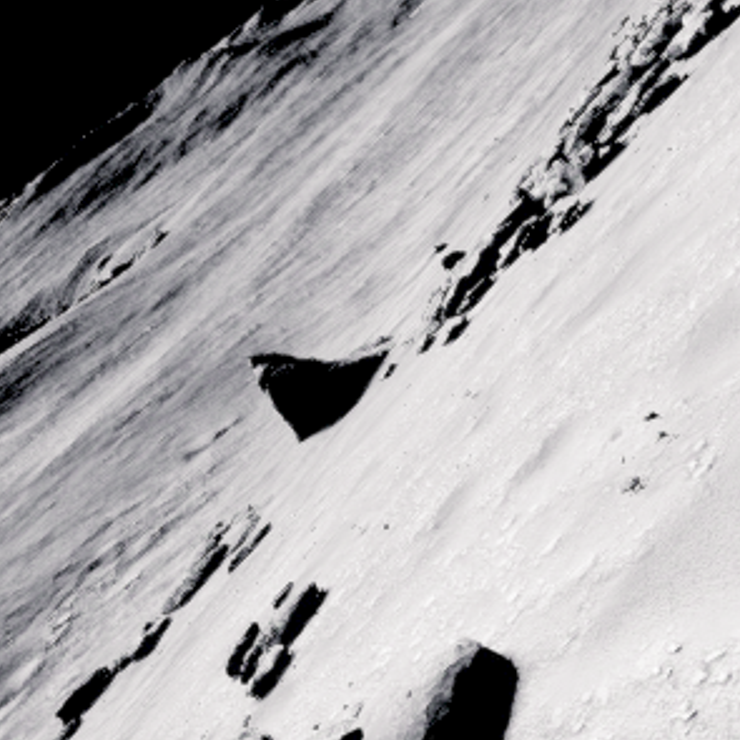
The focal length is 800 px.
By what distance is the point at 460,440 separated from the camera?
7.38m

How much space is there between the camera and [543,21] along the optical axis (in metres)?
44.5

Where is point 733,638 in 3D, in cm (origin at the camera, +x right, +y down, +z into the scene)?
(111, 83, 241)

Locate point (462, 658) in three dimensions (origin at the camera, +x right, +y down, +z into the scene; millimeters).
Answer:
(399, 1260, 3350)

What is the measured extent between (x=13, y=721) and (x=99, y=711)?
203 inches

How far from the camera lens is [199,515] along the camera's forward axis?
2024 cm

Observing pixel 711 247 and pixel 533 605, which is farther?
pixel 711 247

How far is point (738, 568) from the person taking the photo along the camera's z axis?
267 centimetres

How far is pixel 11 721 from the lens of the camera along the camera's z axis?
1709cm

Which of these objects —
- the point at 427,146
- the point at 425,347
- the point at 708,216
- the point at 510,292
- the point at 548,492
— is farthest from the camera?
the point at 427,146

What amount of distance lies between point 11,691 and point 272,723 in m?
16.3

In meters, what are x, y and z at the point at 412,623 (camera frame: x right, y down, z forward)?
(0.26, 1.57, 4.78)

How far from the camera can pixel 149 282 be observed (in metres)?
72.9

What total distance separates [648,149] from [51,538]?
74.0 ft

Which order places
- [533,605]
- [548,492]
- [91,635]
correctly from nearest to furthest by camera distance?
1. [533,605]
2. [548,492]
3. [91,635]

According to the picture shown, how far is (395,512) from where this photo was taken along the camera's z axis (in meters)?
7.44

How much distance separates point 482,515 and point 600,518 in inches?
58.9

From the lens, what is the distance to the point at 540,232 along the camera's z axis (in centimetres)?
1193

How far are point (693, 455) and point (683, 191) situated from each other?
4587 mm

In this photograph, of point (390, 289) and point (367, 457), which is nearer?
point (367, 457)

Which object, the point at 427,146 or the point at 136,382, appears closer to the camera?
the point at 136,382

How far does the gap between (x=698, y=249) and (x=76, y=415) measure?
42357mm

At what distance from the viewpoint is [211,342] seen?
116 feet
